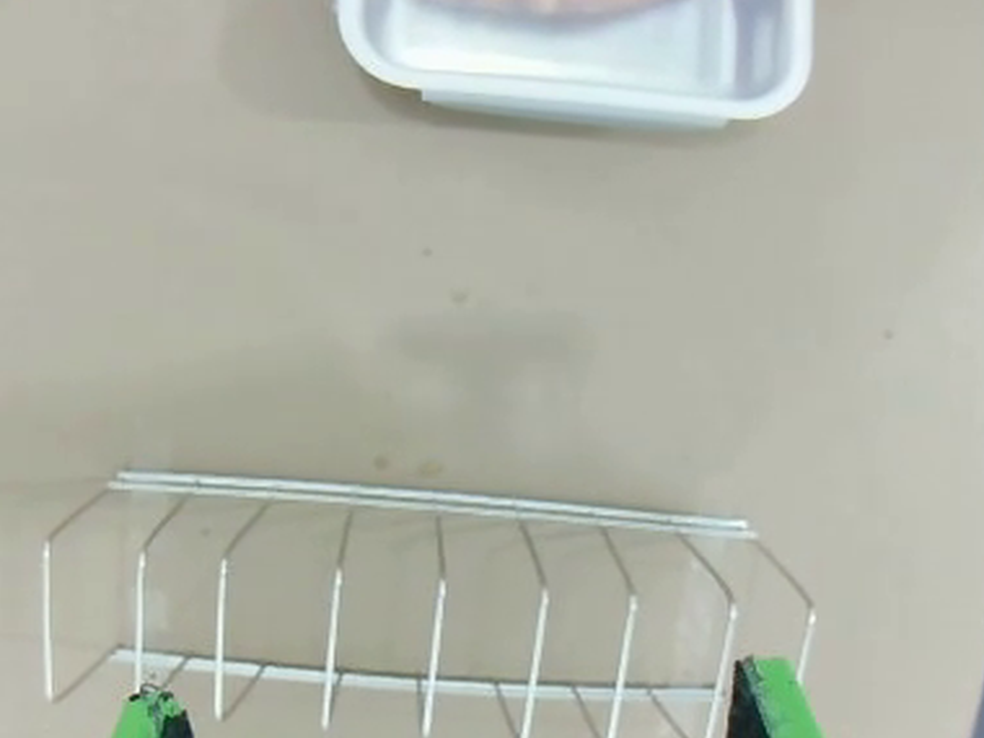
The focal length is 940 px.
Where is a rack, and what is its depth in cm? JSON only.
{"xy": [343, 589], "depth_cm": 43.4}
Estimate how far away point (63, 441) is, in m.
0.420
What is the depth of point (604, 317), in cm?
42.0
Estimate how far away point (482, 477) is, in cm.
42.9
